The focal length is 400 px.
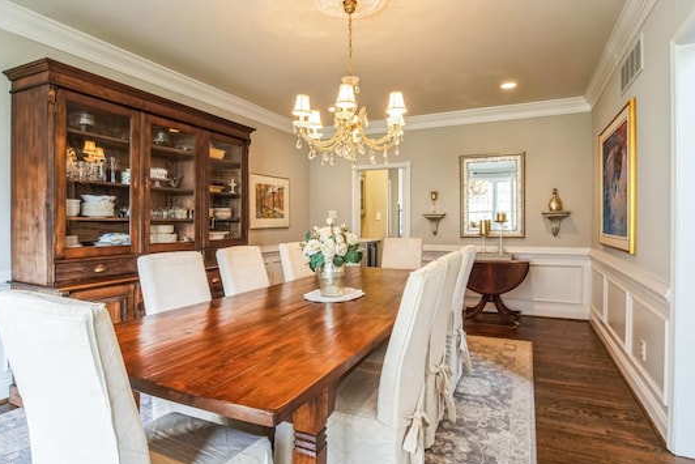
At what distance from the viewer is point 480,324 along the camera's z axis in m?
4.58

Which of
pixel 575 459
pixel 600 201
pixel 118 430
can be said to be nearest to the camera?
pixel 118 430

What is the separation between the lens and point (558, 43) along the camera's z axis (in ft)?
10.2

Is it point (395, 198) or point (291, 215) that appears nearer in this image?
point (291, 215)

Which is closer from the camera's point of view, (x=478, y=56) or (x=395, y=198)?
(x=478, y=56)

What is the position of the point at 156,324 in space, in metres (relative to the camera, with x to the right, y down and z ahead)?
(-0.86, 0.41, 1.82)

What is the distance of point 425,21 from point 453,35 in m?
0.34

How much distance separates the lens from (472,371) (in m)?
3.14

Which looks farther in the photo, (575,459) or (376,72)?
(376,72)

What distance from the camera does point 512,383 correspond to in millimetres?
2912

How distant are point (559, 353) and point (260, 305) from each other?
2.78 meters

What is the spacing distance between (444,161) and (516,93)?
1235 mm

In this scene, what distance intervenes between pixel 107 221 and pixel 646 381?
3741 millimetres

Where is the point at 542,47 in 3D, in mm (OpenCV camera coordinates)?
(1554, -1470, 3185)

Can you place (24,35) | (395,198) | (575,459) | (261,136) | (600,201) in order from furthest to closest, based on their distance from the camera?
(395,198) > (261,136) > (600,201) > (24,35) > (575,459)

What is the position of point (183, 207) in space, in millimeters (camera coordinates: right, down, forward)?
(-1447, -222, 3529)

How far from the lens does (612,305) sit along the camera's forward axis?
3.59 metres

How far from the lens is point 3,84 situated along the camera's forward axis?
2599 millimetres

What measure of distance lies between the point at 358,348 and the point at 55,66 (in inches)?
98.9

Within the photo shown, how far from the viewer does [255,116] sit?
4.91 metres

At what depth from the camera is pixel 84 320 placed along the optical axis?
888 mm

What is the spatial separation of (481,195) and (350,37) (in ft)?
9.85

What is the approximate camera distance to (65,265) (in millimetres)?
2534
